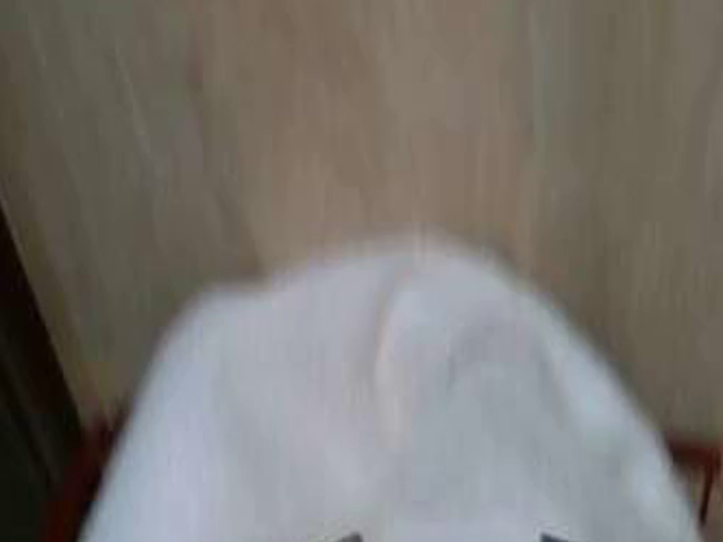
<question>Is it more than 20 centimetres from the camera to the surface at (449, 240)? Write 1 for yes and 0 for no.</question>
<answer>1</answer>
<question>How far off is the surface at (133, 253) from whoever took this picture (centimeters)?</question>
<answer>approx. 41.7 centimetres</answer>
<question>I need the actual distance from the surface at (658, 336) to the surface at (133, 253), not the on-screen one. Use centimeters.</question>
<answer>approx. 29.7 centimetres</answer>
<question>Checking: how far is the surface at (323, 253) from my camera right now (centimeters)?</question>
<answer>approx. 39.2 centimetres</answer>
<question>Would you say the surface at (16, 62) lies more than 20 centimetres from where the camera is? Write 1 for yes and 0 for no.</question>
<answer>1</answer>
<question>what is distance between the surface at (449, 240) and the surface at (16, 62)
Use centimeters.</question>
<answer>approx. 22.8 centimetres</answer>
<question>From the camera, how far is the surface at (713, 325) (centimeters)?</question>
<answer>approx. 36.5 centimetres</answer>
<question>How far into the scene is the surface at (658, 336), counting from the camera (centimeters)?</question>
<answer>approx. 37.5 centimetres</answer>
